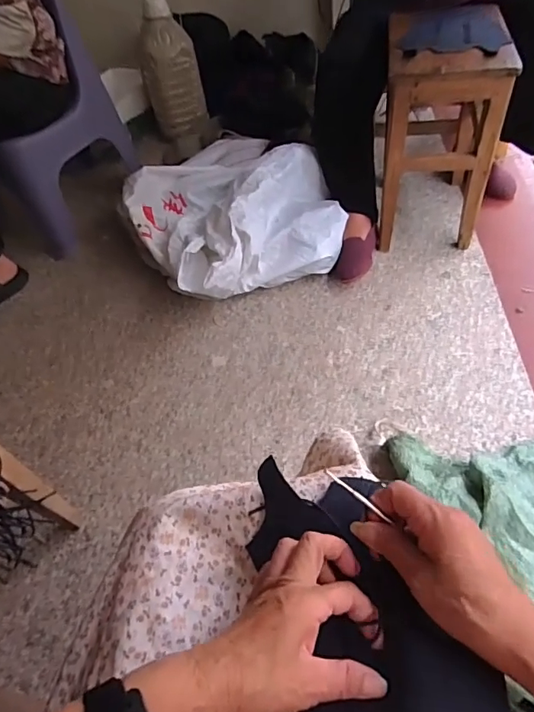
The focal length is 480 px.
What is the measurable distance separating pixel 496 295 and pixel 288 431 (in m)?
0.565

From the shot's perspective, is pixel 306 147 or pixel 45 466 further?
pixel 306 147

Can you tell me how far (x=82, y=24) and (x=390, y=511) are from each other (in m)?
2.220

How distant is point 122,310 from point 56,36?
25.71 inches

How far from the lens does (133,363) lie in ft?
3.542

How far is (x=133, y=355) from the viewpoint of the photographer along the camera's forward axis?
1091 mm

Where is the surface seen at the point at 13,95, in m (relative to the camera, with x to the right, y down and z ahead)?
(-0.569, -0.584, 1.079)

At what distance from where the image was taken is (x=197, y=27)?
1.804 meters

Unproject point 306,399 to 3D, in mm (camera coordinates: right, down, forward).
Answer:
(79, 87, 970)

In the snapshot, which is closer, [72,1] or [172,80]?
[172,80]

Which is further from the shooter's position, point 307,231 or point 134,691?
point 307,231

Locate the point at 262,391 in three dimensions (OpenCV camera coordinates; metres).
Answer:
(-0.010, 0.073, 0.991)

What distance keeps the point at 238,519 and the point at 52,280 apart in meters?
1.071

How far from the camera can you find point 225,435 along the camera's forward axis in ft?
3.098

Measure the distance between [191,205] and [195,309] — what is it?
1.062 ft

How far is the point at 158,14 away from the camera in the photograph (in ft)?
4.704

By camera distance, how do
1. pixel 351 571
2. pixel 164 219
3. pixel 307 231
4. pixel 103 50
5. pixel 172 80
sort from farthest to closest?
pixel 103 50 → pixel 172 80 → pixel 164 219 → pixel 307 231 → pixel 351 571

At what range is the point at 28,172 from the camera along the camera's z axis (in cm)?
118.4

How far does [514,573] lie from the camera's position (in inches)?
27.51

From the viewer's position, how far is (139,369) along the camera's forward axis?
106.8cm

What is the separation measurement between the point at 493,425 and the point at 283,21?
1623mm

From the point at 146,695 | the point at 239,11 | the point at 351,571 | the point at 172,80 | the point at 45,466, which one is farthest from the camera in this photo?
the point at 239,11

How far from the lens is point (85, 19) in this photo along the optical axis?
1867 mm
